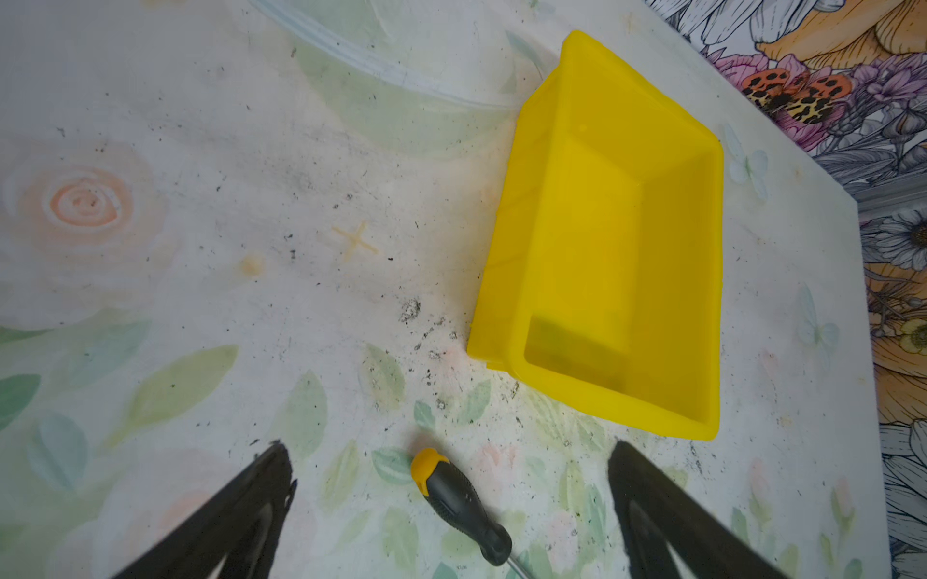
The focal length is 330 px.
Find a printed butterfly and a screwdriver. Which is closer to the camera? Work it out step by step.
Printed butterfly: pixel (777, 91), depth ≈ 51.2 cm
Screwdriver: pixel (442, 483), depth ≈ 19.7 cm
Comparison: 19.7 < 51.2
Closer to the camera: screwdriver
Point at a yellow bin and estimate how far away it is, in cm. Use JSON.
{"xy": [596, 318], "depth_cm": 29.2}
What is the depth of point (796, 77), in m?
0.488
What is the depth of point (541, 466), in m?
0.253
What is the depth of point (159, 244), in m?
0.181
